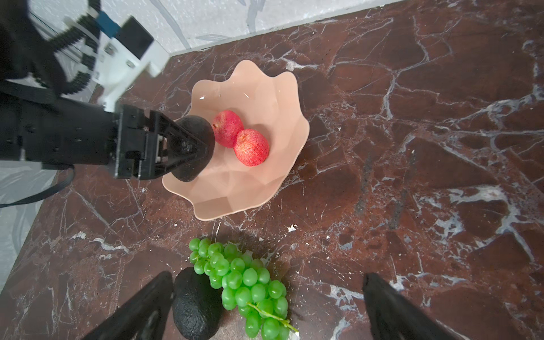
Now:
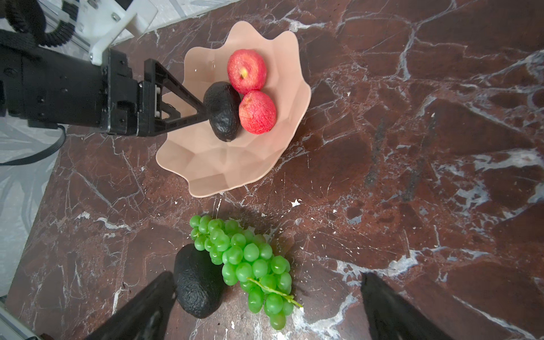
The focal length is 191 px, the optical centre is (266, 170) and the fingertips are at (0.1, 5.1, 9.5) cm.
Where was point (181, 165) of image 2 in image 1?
[186, 187]
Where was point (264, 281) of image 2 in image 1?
[262, 306]
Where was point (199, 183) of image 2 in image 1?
[204, 206]
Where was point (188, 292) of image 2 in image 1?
[187, 317]
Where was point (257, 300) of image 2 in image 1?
[255, 325]
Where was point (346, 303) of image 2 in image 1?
[340, 327]
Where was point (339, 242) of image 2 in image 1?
[332, 267]
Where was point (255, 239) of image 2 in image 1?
[254, 264]
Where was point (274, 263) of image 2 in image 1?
[271, 287]
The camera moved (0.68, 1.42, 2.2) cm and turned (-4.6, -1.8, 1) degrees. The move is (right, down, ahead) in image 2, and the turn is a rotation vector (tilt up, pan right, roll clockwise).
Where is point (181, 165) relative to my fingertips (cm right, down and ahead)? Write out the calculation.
In image 1: (186, 187)
Lens distortion: small, but non-square pixels can throw off triangulation
Estimated depth ≈ 29.6 cm
Right of the camera = (x - centre x) × depth / focal length = (181 - 266) × 29.6 / 191 = -13.2 cm
Down from the camera = (y - centre y) × depth / focal length = (165 - 170) × 29.6 / 191 = -0.8 cm
From the fingertips = (right, down, depth) - fingertips = (-13.2, -0.8, 29.6) - (0.1, 5.1, 9.5) = (-13.3, -5.9, 20.1) cm
Would closing now pinch that exact spot? no
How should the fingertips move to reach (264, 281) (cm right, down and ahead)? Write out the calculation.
In image 1: (262, 306)
Lens distortion: small
With the camera's turn undone = (262, 306) rotated by (4.6, 1.8, -1) degrees = (270, 284)
Parallax in x = 270 - 264 = 6 px, too small to triangulate
Estimated depth ≈ 21.4 cm
Right of the camera ≈ -0.2 cm
Down from the camera ≈ 11.6 cm
From the fingertips = (right, down, depth) - fingertips = (-0.2, 11.6, 21.4) - (0.1, 5.1, 9.5) = (-0.3, 6.5, 11.9) cm
Would closing now pinch that exact spot? no
